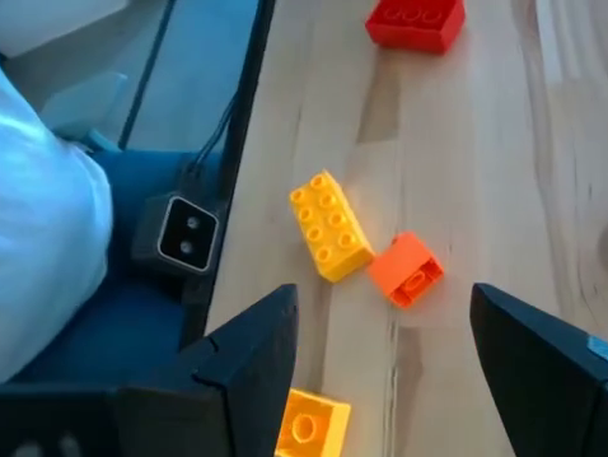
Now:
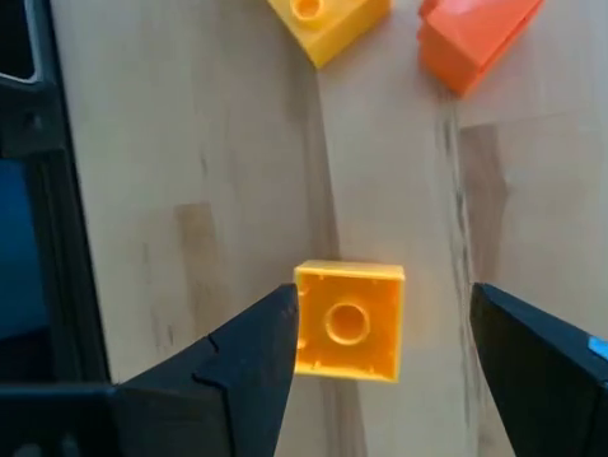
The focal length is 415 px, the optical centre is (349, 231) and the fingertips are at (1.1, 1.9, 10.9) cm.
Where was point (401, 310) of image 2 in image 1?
[341, 428]
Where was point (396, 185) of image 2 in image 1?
[360, 353]
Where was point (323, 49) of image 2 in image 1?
[332, 275]
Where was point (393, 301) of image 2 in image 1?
[330, 418]
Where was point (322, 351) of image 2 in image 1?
[287, 444]
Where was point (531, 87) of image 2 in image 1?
[442, 310]
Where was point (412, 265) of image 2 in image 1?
[359, 405]
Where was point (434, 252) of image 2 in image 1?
[373, 397]
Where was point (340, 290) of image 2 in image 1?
[305, 407]
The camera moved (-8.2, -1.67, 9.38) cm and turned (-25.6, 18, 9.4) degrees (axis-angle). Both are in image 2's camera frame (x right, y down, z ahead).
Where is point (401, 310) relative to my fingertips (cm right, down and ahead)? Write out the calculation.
Match in image 1: (341, 428)
Lens distortion: small
Without the rotation = (341, 428) rotated by (25.6, -18, -9.4) degrees = (228, 242)
Disparity in x = 228 - 401 = -173 px
Pixels from centre = 228 - 349 = -121 px
Depth = (focal length * move right - pixels from centre * move ahead) / disparity = (415 * (-8.2) - (-121) * 9.38) / (-173) = (-3403 - (-1134.98)) / (-173) = -2268.02 / (-173) = 13.1 cm
Right of the camera = (x - centre x) * depth / focal length = (401 - 349) * 13.1 / 415 = 1.6 cm
Down from the camera = (y - centre y) * depth / focal length = (310 - 231) * 13.1 / 415 = 2.5 cm
Offset = (right, down, depth) - fingertips = (1.6, 2.5, 13.1) - (1.1, 1.9, 10.9) = (0.5, 0.6, 2.2) cm
Would closing now pinch that exact spot? no
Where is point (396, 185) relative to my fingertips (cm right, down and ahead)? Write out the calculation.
Match in image 1: (360, 353)
Lens distortion: small
Without the rotation = (360, 353) rotated by (25.6, -18, -9.4) degrees = (231, 172)
Disparity in x = 231 - 396 = -165 px
Pixels from centre = 231 - 349 = -118 px
Depth = (focal length * move right - pixels from centre * move ahead) / disparity = (415 * (-8.2) - (-118) * 9.38) / (-165) = (-3403 - (-1106.84)) / (-165) = -2296.16 / (-165) = 13.9 cm
Right of the camera = (x - centre x) * depth / focal length = (396 - 349) * 13.9 / 415 = 1.6 cm
Down from the camera = (y - centre y) * depth / focal length = (185 - 231) * 13.9 / 415 = -1.5 cm
Offset = (right, down, depth) - fingertips = (1.6, -1.5, 13.9) - (1.1, 1.9, 10.9) = (0.5, -3.4, 3.0) cm
Would closing now pinch that exact spot? no
